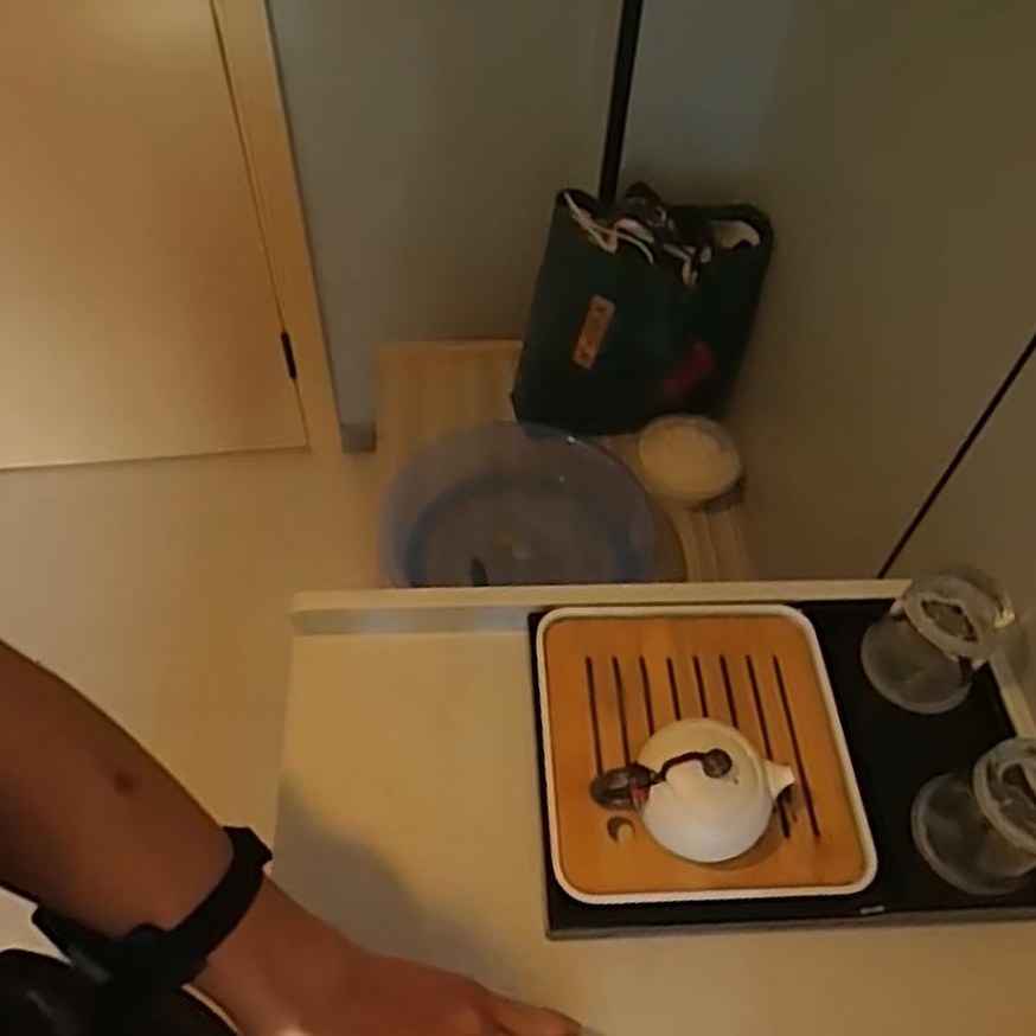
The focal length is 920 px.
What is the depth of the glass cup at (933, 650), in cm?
63.9
